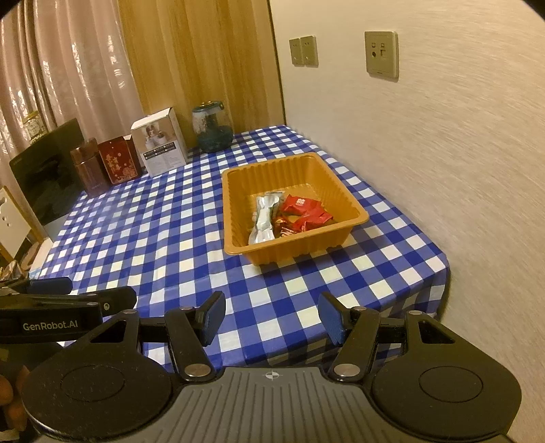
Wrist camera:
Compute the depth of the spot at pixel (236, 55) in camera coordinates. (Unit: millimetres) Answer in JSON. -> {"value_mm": 714}
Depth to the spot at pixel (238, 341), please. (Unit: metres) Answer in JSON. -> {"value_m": 0.305}
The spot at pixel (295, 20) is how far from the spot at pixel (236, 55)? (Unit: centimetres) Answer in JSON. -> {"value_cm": 26.1}
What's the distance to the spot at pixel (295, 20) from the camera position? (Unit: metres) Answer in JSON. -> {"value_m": 0.533}
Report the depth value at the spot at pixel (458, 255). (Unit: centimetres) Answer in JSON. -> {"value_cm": 32.2}
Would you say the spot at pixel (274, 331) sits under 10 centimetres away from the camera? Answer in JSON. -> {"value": false}
